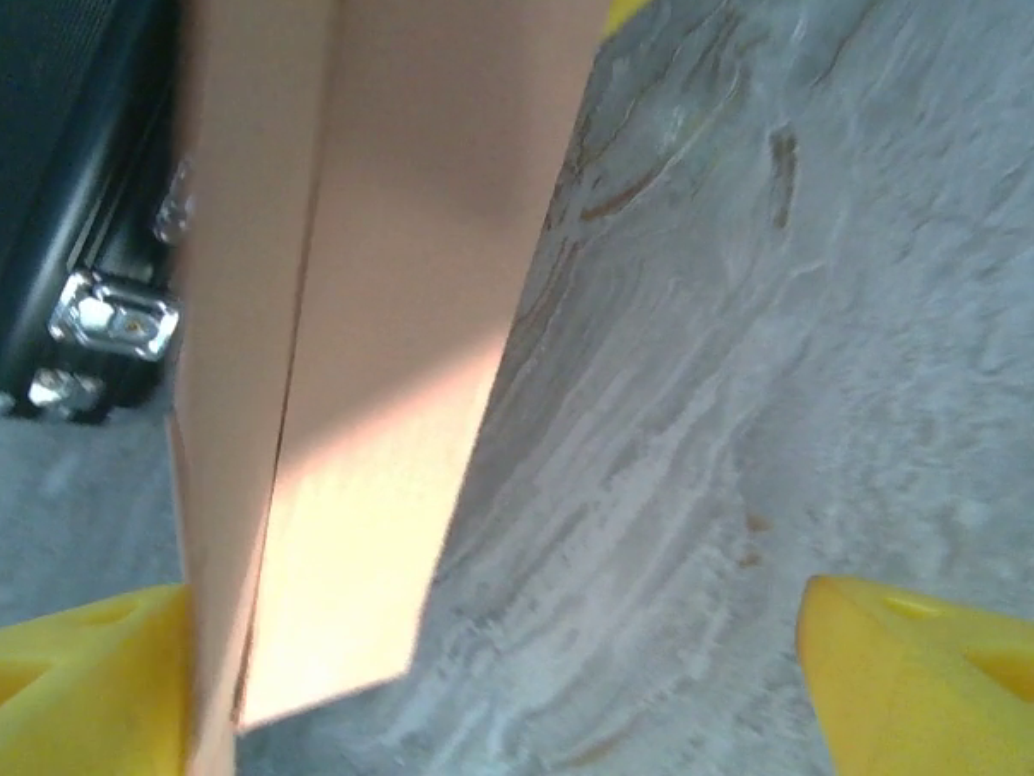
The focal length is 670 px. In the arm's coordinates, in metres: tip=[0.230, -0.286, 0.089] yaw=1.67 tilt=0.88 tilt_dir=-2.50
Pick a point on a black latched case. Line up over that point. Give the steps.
Black latched case: pixel (59, 43)
Where the gripper would land: (669, 594)
Error right in the picture ~ -0.176 m
Error up in the picture ~ 0.178 m
Picture right, in the arm's axes = (cos(yaw), sin(yaw)) = (cos(1.67), sin(1.67)) = (-0.099, 0.995)
Picture up, in the arm's axes = (-sin(yaw), cos(yaw)) = (-0.995, -0.099)
Move = error right * picture right + error up * picture up = -0.176 * (-0.099, 0.995) + 0.178 * (-0.995, -0.099) = (-0.160, -0.193) m
Goal = tip + move = (0.230, -0.286) + (-0.160, -0.193) = (0.070, -0.479) m
Distance to move = sqrt((-0.160)**2 + (-0.193)**2) = 0.251 m
Already lined up (within 0.02 m)? 0.251 >= 0.02, so no
